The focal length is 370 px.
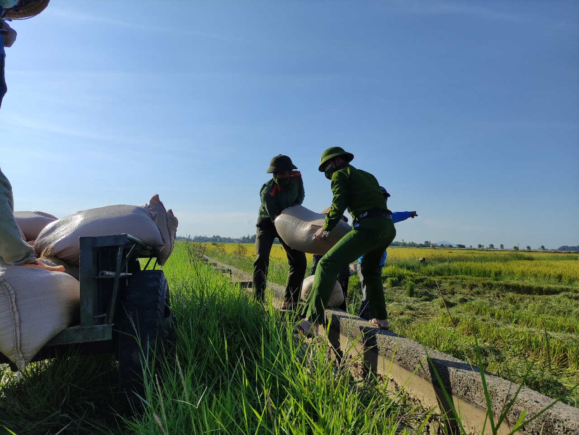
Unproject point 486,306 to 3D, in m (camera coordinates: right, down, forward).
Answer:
(3.12, 1.41, 5.94)

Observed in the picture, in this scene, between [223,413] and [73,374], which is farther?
[73,374]

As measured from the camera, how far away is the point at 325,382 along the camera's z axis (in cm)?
169

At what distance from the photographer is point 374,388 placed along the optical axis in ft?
6.87

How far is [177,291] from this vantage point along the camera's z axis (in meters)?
3.34

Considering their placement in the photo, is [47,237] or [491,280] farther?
[491,280]

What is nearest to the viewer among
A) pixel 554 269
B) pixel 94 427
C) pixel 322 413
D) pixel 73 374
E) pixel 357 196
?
pixel 322 413

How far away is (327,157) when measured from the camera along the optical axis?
10.5 feet

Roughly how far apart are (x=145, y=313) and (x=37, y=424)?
0.75 m

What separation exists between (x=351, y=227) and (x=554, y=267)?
12855 millimetres

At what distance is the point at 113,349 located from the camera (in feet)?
7.12

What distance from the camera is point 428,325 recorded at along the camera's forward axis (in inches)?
168

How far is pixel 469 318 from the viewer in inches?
188

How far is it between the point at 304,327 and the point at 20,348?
175 cm

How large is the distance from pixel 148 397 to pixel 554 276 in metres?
12.3

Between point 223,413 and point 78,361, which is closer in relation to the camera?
point 223,413

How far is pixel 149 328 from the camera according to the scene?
2012 millimetres

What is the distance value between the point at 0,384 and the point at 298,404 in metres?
2.05

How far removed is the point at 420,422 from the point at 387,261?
502 inches

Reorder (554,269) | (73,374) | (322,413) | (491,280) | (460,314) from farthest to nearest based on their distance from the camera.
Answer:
(554,269) > (491,280) > (460,314) > (73,374) > (322,413)

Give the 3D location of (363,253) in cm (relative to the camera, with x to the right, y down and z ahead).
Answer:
(59, 29, 296)

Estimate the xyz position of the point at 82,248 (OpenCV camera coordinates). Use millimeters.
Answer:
(-984, 148, 1781)

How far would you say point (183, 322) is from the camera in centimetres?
254
